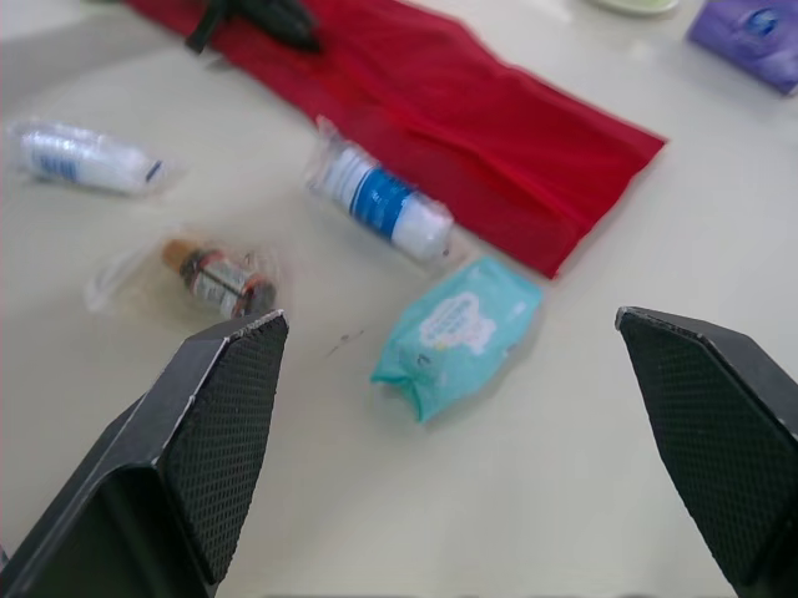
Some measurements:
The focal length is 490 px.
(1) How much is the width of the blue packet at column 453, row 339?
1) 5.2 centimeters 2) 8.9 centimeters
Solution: 1
